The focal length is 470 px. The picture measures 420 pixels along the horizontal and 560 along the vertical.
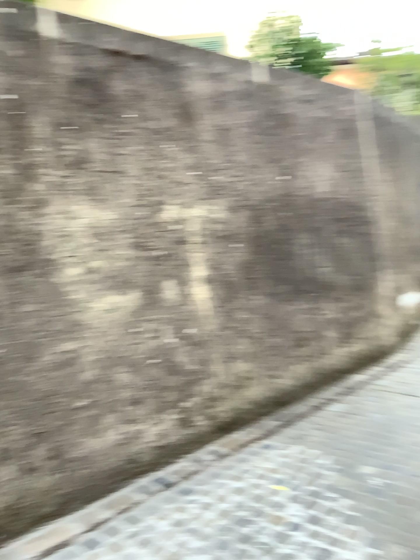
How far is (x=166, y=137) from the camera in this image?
9.80ft

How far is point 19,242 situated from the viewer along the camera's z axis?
226cm

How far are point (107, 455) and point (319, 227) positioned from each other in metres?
2.73

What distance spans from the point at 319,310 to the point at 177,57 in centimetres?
239

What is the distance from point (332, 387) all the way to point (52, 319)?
8.64 ft

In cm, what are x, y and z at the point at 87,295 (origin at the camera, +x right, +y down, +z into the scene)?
(-66, 9, 251)

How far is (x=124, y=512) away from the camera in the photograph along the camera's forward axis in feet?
7.82

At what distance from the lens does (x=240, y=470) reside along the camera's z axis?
2.76 m

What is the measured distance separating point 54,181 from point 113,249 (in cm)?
48

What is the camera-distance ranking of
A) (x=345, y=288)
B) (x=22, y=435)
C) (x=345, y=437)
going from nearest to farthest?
(x=22, y=435), (x=345, y=437), (x=345, y=288)

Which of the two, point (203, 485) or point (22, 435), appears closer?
point (22, 435)

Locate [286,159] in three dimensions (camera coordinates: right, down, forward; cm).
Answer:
(64, -100, 395)

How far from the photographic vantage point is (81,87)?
254 cm

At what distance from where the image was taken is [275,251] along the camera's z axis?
3768mm

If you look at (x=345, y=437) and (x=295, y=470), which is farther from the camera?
(x=345, y=437)

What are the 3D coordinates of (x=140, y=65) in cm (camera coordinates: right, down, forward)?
(-43, -129, 284)

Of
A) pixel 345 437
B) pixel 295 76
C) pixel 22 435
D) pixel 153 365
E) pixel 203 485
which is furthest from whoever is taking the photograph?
pixel 295 76

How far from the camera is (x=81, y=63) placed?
8.36ft

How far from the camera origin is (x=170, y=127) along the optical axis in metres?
3.02

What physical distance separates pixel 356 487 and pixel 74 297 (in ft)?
5.97

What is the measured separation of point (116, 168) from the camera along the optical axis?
8.82 feet

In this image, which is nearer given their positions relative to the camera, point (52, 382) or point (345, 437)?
point (52, 382)

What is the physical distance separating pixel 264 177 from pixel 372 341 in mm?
2256
